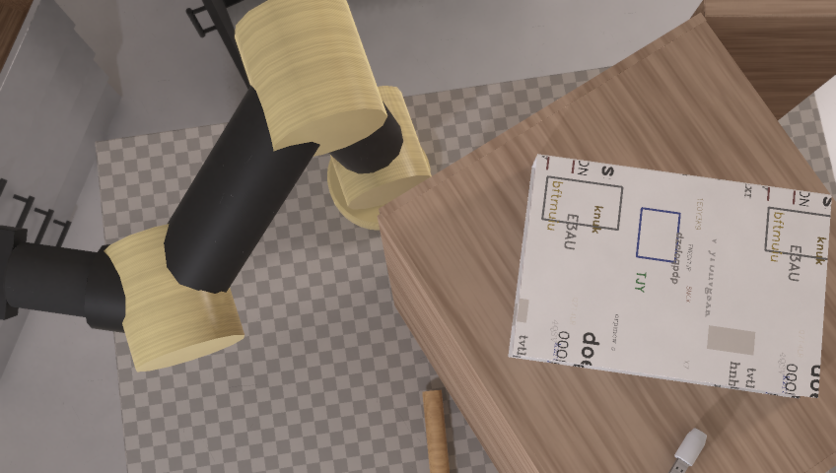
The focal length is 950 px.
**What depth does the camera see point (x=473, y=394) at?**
80.4 centimeters

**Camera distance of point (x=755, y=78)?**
82.9 centimeters

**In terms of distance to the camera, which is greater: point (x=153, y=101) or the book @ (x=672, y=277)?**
point (x=153, y=101)

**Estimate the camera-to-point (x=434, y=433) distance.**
120.4 centimeters

